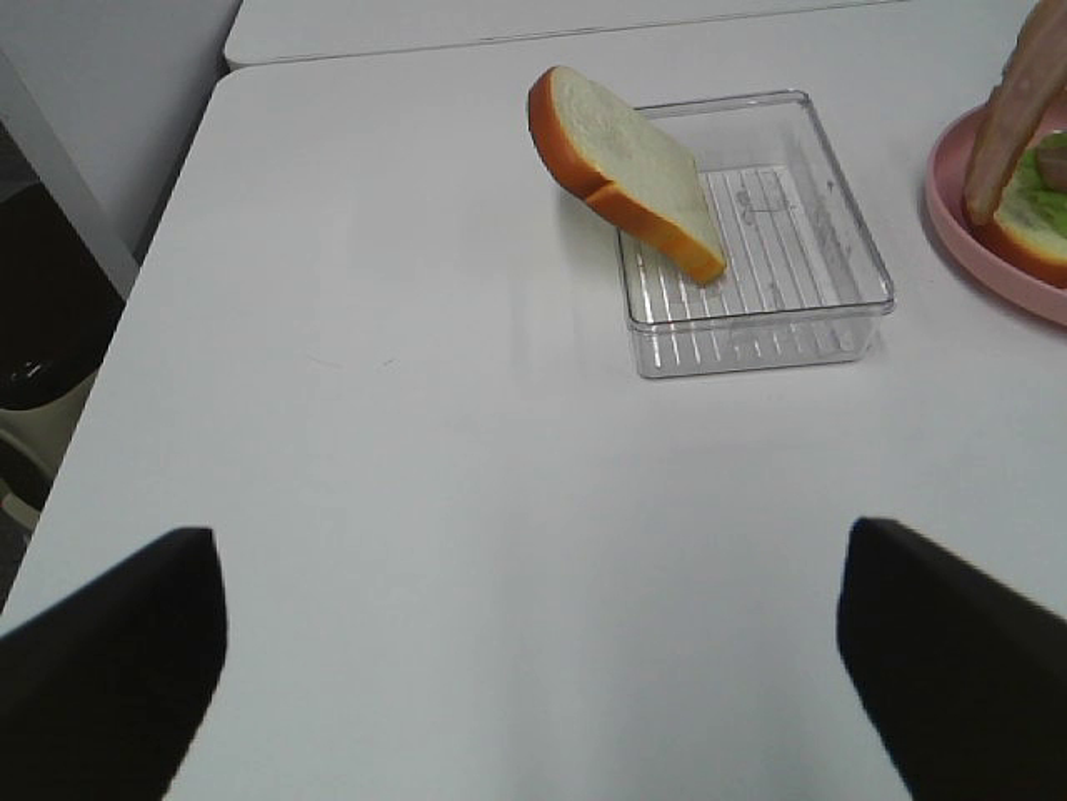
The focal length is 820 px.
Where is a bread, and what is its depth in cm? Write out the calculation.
Pixel: (606, 154)
Endpoints: (529, 96), (721, 240)
Span in the image = √((721 − 529)² + (240 − 96)²) = 240 px
True span ≈ 13.9 cm
Depth = focal length × true span / span in the image = 820 × 13.9 / 240 = 47.5 cm
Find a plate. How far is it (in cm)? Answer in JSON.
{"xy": [1042, 299], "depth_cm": 42.7}
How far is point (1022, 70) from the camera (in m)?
0.413
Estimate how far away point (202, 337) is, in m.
0.497
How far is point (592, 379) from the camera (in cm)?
45.1
